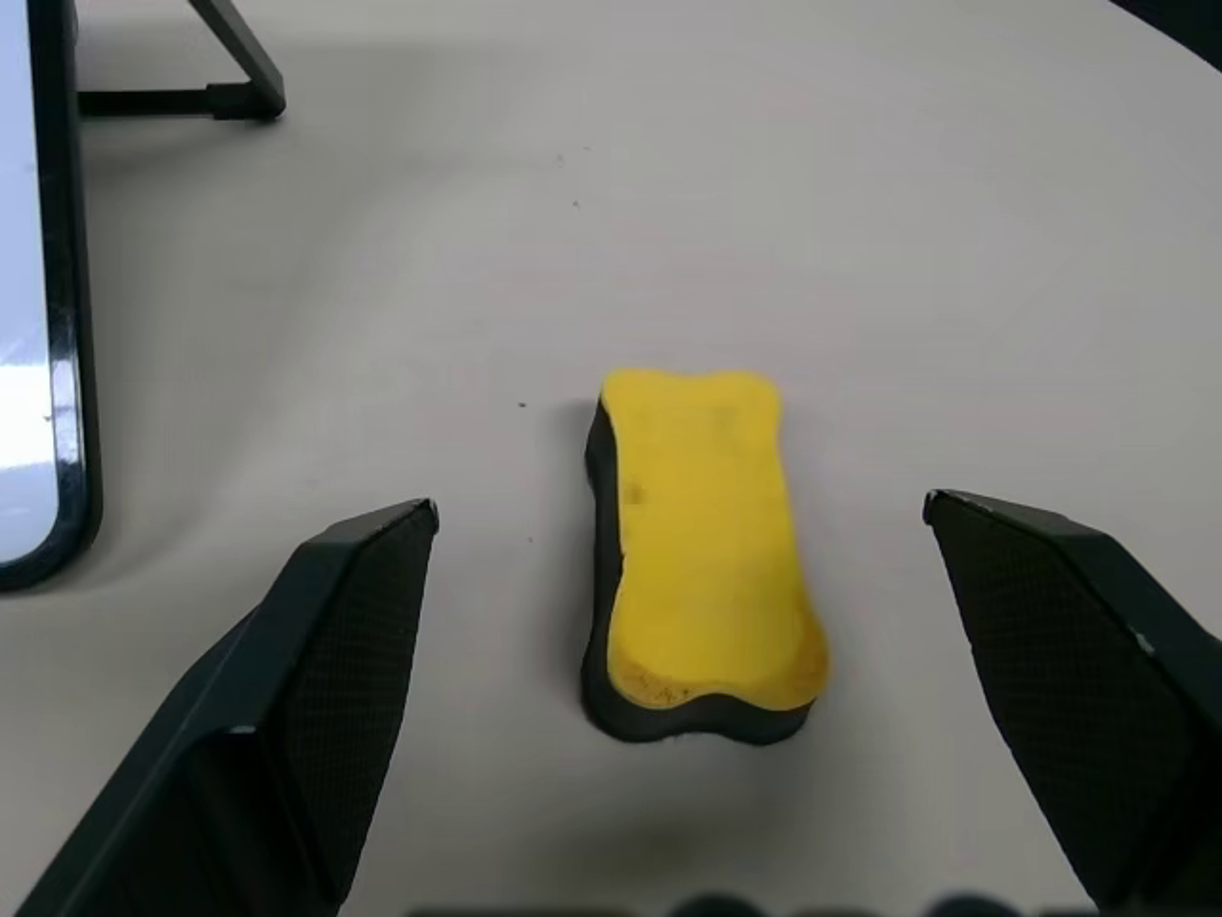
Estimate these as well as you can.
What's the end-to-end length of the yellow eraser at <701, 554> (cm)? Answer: 6.3 centimeters
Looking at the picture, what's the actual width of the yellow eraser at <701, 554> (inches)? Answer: 1.3 inches
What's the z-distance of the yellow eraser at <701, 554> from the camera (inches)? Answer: 4.7 inches
